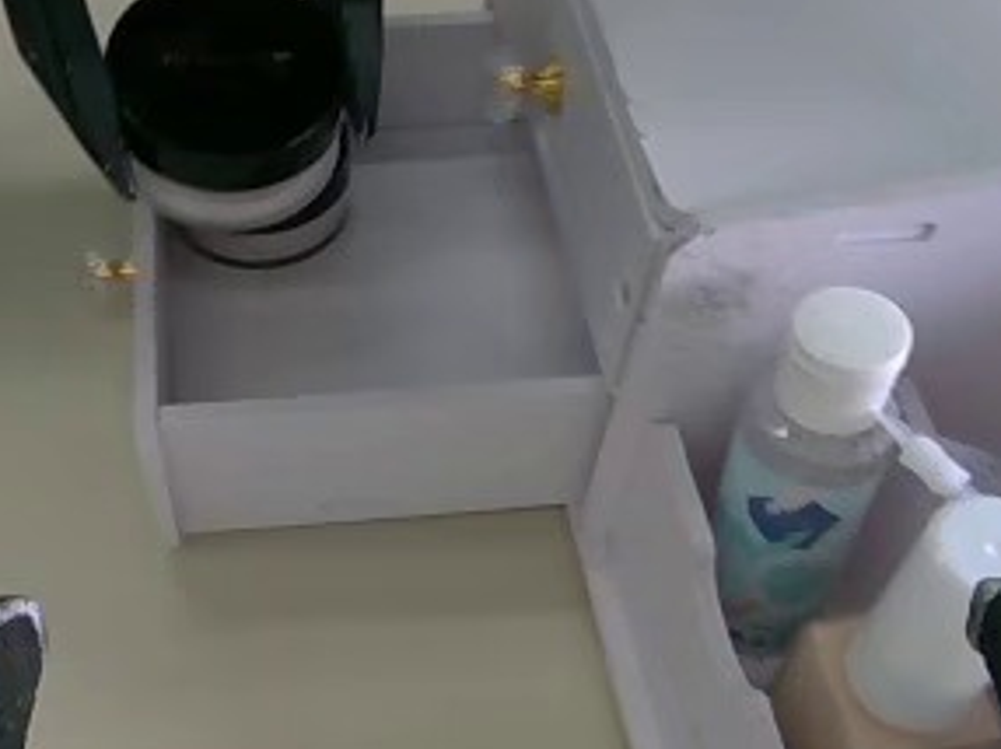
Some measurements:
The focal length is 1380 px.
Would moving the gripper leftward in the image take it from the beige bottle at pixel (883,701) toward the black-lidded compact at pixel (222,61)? yes
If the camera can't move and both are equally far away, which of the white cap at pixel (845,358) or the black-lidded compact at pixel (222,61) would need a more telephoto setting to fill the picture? the white cap
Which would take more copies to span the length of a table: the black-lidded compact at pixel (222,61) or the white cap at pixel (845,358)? the white cap
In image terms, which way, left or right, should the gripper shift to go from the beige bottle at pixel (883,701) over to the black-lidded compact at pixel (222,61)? left
